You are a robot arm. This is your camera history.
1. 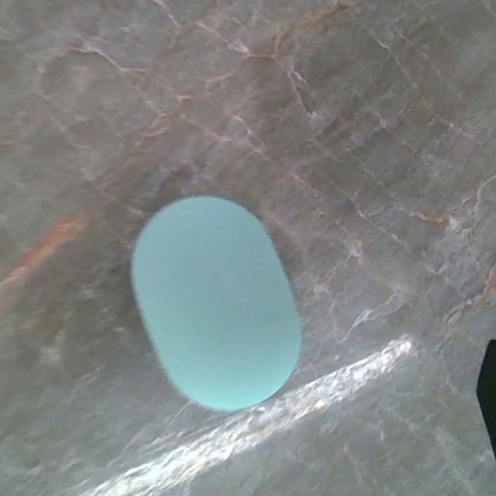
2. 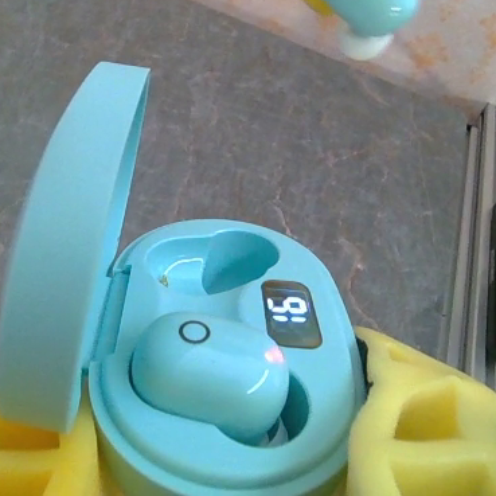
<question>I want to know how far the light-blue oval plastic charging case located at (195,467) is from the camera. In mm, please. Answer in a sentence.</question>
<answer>I'd estimate 59 mm.</answer>
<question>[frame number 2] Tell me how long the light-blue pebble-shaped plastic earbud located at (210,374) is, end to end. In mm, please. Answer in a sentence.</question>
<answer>I'd guess 21 mm.</answer>
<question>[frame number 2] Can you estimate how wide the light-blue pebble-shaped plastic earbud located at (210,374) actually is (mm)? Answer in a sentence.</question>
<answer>I'd estimate 13 mm.</answer>
